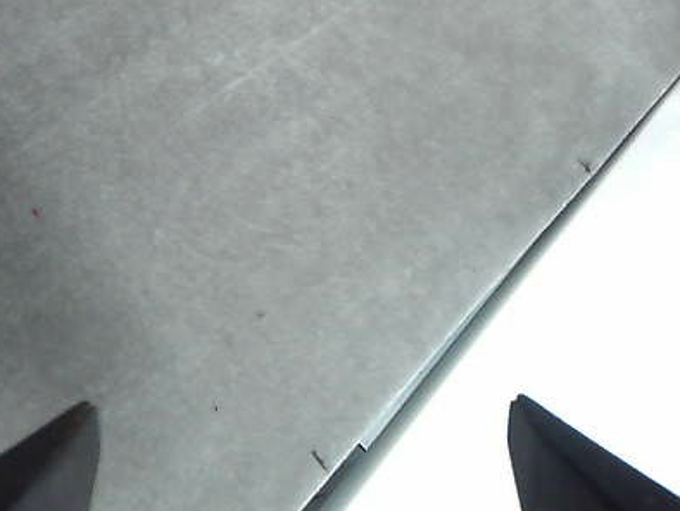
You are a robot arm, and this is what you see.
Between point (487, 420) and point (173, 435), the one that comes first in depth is point (173, 435).
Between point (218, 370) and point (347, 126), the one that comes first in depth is point (218, 370).
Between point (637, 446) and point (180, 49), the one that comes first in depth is point (180, 49).
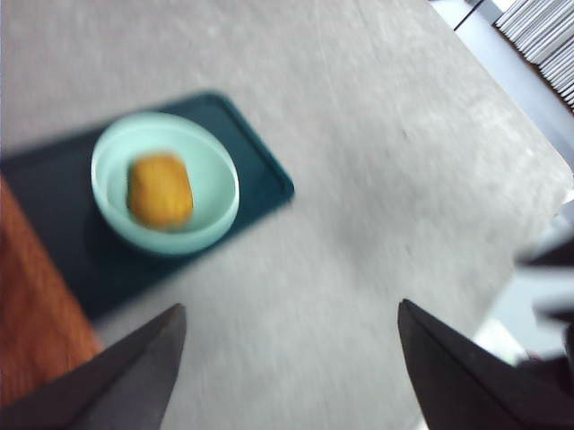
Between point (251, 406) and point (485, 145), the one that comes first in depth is point (251, 406).
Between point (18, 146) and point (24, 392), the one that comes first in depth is point (24, 392).
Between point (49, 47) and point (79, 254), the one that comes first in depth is point (79, 254).
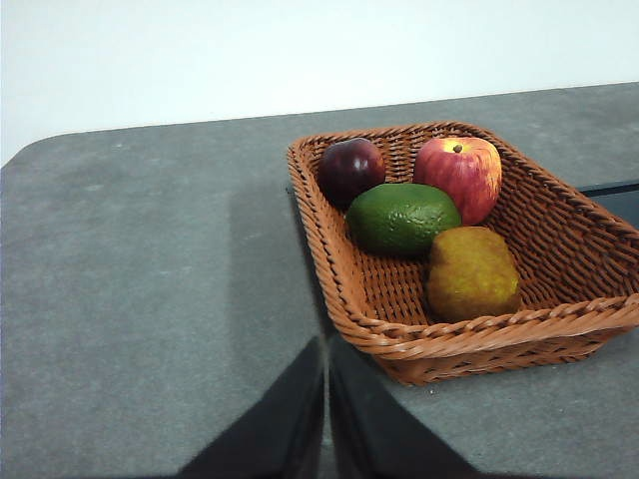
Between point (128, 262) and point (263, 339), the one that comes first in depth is point (263, 339).
